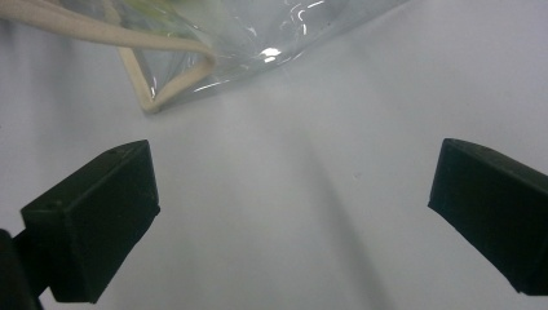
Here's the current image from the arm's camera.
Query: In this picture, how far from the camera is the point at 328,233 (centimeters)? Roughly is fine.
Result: Approximately 17 cm.
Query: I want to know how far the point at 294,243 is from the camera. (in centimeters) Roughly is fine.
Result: It's 17 cm away.
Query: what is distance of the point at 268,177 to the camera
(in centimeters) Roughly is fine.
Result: Close to 19 cm.
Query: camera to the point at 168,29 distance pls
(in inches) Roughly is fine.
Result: It's about 9 in away.
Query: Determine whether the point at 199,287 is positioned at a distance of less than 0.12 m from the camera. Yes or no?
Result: No.
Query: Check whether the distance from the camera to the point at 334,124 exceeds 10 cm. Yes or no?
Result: Yes.
